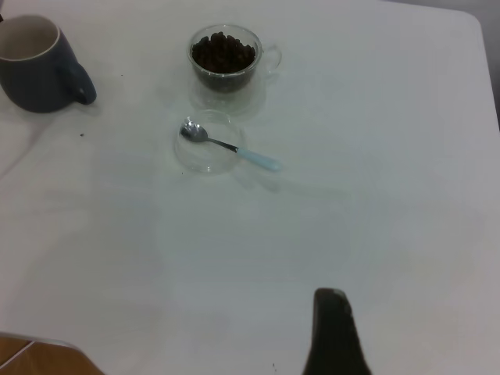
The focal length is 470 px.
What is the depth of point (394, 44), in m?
0.658
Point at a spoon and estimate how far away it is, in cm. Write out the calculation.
Location: (193, 132)
Opposite edges: (181, 125), (274, 171)
Size in the image = √((274 − 181)² + (171 − 125)²) = 104 px
Actual size ≈ 12.6 cm
Depth = focal length × actual size ÷ size in the image = 470 × 12.6 ÷ 104 = 56.9 cm
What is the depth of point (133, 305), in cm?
45.9
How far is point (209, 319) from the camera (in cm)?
45.6
